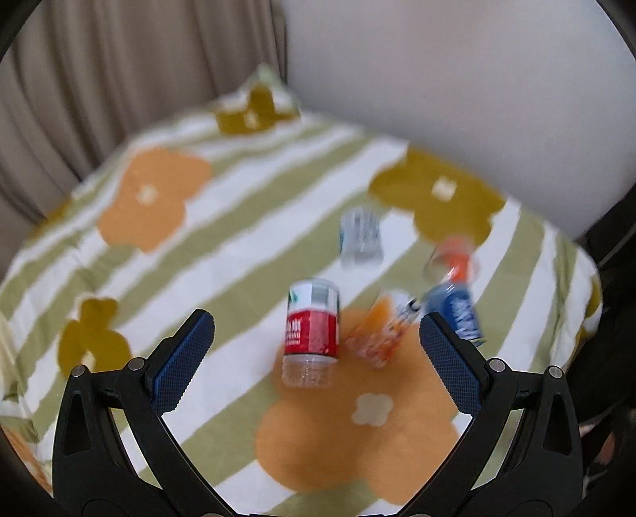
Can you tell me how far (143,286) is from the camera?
348 millimetres

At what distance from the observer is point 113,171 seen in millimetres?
442

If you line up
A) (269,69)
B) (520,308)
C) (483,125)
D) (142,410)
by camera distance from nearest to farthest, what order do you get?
(142,410) < (520,308) < (483,125) < (269,69)

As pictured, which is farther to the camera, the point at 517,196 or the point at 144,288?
the point at 517,196

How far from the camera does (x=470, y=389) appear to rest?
61 millimetres

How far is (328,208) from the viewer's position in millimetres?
410

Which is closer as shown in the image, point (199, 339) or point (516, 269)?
point (199, 339)

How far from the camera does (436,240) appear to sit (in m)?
0.349

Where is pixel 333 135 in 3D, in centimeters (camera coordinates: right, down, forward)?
(4.7, -29.0, 57.5)

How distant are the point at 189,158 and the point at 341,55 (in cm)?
52.1

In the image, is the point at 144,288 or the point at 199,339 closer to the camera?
the point at 199,339

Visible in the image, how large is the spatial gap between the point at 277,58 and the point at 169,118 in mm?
421

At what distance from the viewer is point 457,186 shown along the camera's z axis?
1.407ft

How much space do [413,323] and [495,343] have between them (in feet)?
0.412

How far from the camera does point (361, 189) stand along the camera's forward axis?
0.436 meters

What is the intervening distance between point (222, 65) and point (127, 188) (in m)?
0.528

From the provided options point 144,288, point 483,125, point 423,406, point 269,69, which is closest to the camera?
point 423,406

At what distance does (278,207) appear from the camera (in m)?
0.419

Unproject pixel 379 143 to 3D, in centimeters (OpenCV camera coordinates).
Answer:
(15.5, -25.5, 54.0)

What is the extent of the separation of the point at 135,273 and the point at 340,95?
757 mm

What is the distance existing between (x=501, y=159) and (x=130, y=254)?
86.7 centimetres

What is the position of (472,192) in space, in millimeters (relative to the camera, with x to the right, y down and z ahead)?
(319, -116, 417)

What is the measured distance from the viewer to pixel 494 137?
0.432m
